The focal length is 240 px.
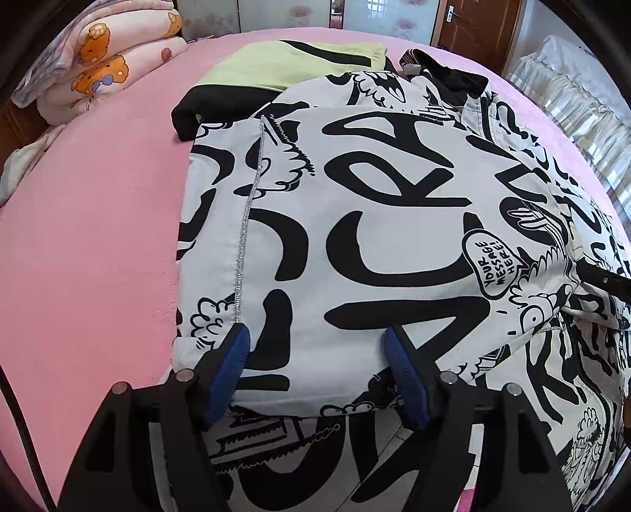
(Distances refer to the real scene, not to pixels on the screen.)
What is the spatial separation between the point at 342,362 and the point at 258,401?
42 millimetres

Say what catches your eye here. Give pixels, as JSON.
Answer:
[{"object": "pink bed", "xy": [91, 236]}]

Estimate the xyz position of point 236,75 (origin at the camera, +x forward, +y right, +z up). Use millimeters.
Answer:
(214, -96, 234)

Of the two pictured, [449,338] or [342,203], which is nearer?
[449,338]

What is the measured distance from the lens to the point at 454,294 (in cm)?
11.9

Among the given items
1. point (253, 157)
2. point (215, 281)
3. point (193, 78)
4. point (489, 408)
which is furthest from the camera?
point (193, 78)

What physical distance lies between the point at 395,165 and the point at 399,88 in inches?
5.01

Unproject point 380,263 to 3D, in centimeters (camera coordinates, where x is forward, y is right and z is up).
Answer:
(12.8, 3.6, 0.2)

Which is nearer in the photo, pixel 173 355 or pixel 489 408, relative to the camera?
pixel 489 408

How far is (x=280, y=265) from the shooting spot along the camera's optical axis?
12.7cm

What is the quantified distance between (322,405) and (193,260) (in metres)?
0.10

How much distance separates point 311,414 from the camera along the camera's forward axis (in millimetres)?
97

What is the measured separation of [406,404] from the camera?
75 millimetres

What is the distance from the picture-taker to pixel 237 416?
0.10 metres

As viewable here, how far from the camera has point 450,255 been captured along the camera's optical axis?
12.9 cm

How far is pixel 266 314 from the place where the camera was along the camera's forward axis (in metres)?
0.12

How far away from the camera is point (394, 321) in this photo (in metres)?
0.12

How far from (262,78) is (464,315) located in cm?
29.8
